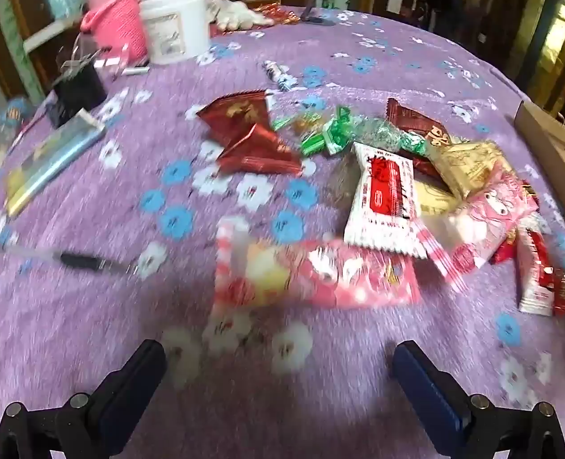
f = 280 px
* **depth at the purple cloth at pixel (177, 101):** 8.6 inches
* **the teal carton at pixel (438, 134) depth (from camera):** no teal carton in this image
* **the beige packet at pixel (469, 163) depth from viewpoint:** 5.9 inches
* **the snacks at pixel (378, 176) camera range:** 5.3 inches
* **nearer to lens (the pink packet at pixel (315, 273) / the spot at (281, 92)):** the pink packet at pixel (315, 273)
